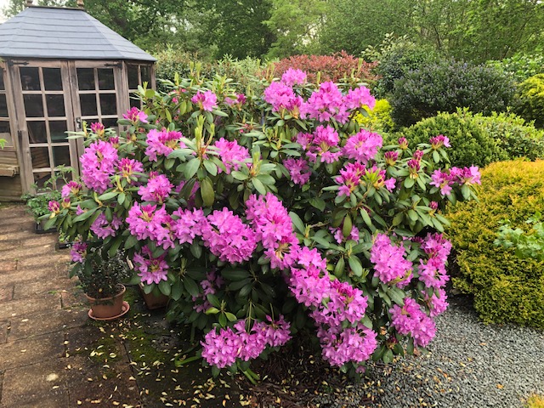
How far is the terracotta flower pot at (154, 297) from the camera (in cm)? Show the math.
Opposite edges: (139, 286), (168, 300)
Real span ≈ 21.5 cm
Span in pixels = √((168 − 139)² + (300 − 286)²) = 32 px
Focal length ≈ 410 px
Distance = focal length × real span ÷ span in pixels = 410 × 21.5 ÷ 32 = 275.5 cm
